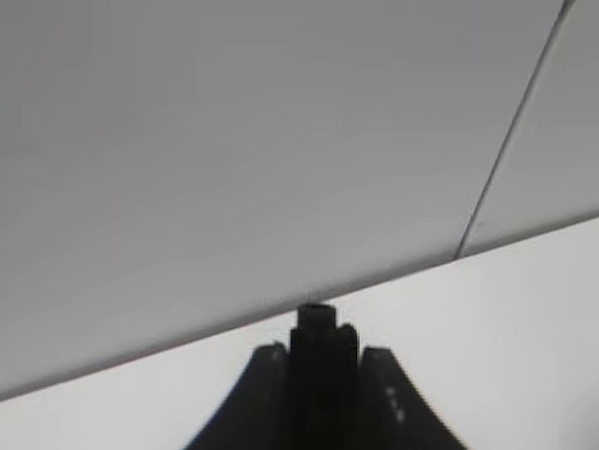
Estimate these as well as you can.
larger camera distance the spot at column 9, row 323 or the spot at column 268, row 436 = spot at column 9, row 323
camera range to the spot at column 170, row 128 (mm) = 217
the slim black pen at column 316, row 428 distance from lens (mm) = 108
